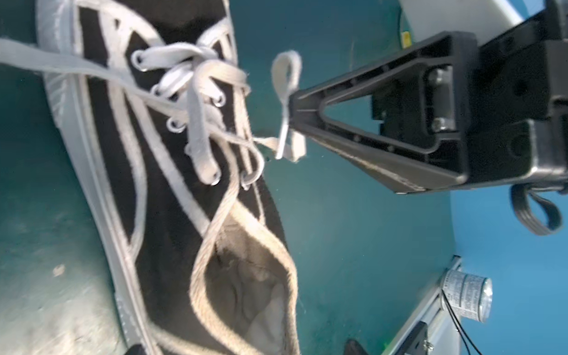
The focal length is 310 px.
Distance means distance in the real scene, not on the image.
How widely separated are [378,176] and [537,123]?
2.42 inches

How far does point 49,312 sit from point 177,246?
8.2 cm

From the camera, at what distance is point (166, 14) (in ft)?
0.439

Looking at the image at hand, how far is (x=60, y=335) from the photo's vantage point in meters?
0.141

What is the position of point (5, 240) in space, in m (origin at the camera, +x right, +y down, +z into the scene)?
(-0.124, 0.026, 0.122)

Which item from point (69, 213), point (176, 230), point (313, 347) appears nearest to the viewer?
point (176, 230)

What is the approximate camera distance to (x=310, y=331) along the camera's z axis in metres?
0.304

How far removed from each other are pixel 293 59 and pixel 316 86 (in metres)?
0.027

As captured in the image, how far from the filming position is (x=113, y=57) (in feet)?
0.379

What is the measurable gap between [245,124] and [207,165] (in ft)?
0.155

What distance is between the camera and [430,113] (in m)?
0.146

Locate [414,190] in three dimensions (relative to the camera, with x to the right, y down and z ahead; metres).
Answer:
(0.063, 0.006, 0.162)

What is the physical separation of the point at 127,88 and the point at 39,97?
0.165 feet

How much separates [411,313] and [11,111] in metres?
0.542

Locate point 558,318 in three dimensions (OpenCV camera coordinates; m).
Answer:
(0.471, 0.227, 0.605)

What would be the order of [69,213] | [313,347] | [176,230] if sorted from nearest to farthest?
[176,230] → [69,213] → [313,347]

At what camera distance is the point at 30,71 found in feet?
0.409

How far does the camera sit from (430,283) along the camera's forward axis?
56.0 cm

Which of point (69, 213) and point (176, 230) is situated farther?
point (69, 213)

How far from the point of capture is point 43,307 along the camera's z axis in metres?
0.134

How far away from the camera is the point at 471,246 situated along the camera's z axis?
0.642m

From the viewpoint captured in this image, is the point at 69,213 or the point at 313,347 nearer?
the point at 69,213

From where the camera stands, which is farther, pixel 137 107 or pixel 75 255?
pixel 75 255
